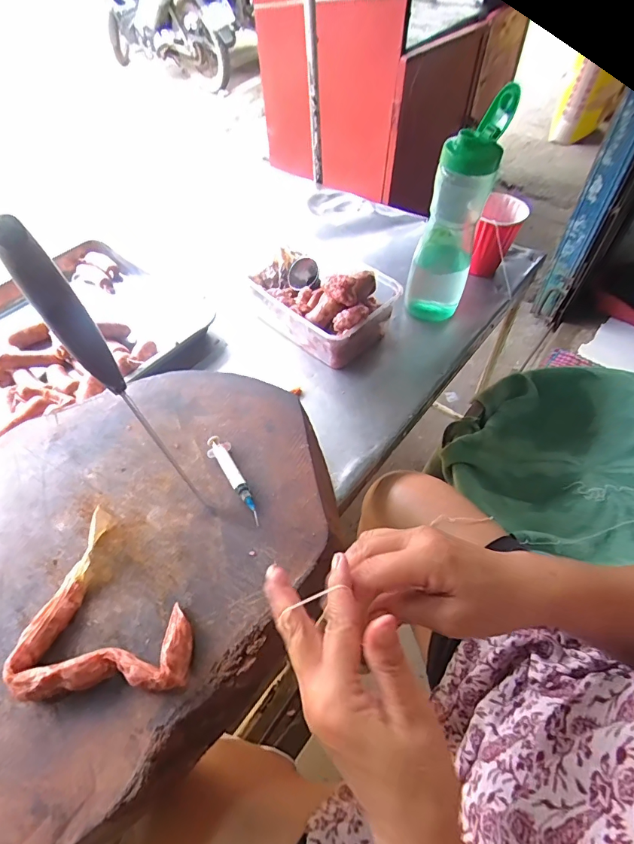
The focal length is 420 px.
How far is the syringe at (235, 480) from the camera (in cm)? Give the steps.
Edges: (207, 441), (257, 514)
True size ~ 9.1 cm
Apparent size = sqrt((257 - 207)**2 + (514 - 441)**2) = 88 px
Distance from the camera = focal length * true size / apparent size = 420 * 9.1 / 88 = 43.4 cm
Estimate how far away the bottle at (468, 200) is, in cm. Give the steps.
Edges: (507, 83), (437, 322)
True size ~ 35.9 cm
Apparent size = sqrt((507 - 437)**2 + (322 - 83)**2) = 249 px
Distance from the camera = focal length * true size / apparent size = 420 * 35.9 / 249 = 60.6 cm
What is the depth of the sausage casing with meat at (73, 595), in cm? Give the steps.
Edges: (97, 506), (97, 684)
True size ~ 15.4 cm
Apparent size = 684 - 506 = 178 px
Distance from the camera = focal length * true size / apparent size = 420 * 15.4 / 178 = 36.3 cm
